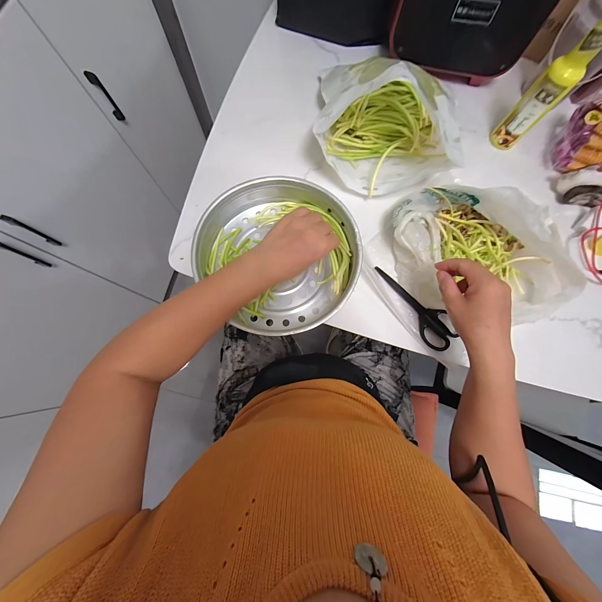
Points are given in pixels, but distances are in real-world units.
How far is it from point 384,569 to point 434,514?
6.8cm

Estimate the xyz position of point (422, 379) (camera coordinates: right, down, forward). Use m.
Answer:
(0.540, 0.348, 1.145)

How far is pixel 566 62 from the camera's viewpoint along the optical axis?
39.6cm

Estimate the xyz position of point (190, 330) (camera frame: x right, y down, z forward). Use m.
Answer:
(-0.129, 0.035, 0.300)

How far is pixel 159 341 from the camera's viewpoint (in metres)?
0.284

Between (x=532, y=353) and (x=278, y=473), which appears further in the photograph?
(x=532, y=353)

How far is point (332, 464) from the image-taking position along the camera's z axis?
23.9 centimetres

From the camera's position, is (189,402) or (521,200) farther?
(189,402)

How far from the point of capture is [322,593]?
147mm

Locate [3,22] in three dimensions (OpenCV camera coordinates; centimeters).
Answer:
(-50.9, -47.8, 44.1)

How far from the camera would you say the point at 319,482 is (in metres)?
0.220

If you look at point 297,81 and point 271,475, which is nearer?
point 271,475

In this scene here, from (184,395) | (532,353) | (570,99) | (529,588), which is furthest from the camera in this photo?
(184,395)

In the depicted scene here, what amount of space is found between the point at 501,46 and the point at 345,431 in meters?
0.726

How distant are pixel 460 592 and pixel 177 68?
130.8 centimetres

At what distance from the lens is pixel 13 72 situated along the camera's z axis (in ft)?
1.543

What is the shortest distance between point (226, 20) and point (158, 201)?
2.110 feet

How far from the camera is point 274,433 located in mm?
261

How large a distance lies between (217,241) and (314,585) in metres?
0.436

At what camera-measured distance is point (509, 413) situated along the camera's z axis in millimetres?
304

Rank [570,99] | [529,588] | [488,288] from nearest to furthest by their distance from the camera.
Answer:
[529,588], [488,288], [570,99]

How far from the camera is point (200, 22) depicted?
841 mm

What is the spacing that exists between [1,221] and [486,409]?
2.849 feet
